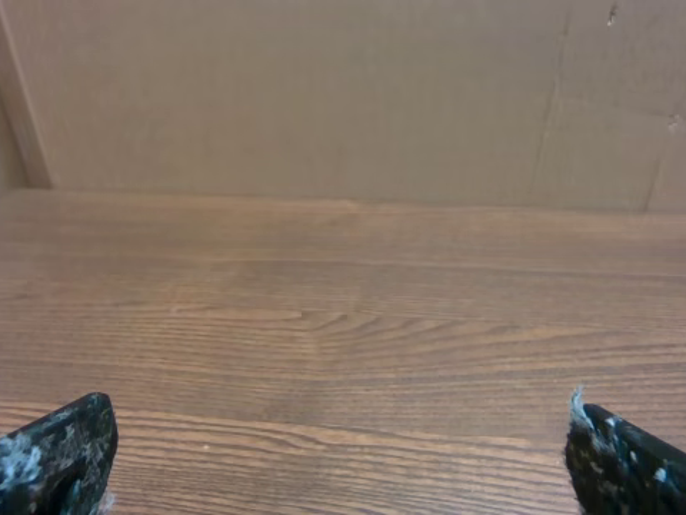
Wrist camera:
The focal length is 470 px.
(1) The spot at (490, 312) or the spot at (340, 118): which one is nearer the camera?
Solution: Between the spot at (490, 312) and the spot at (340, 118), the lens is nearest to the spot at (490, 312).
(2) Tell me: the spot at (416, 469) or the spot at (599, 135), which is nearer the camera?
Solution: Comparing the spot at (416, 469) with the spot at (599, 135), the nearer to the camera is the spot at (416, 469).
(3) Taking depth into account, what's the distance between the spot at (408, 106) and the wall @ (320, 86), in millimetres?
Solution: distance from the spot at (408, 106) to the wall @ (320, 86) is roughly 109 mm
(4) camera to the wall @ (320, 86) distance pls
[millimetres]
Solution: In this image, the depth of the wall @ (320, 86) is roughly 567 mm.
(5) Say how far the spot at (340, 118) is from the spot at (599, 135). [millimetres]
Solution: The distance separating the spot at (340, 118) and the spot at (599, 135) is roughly 315 mm.
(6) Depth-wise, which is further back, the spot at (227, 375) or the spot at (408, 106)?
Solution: Of the pair the spot at (227, 375) and the spot at (408, 106), the one farther out is the spot at (408, 106).
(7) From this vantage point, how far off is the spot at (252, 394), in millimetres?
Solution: From where the picture was taken, the spot at (252, 394) is about 326 mm away.
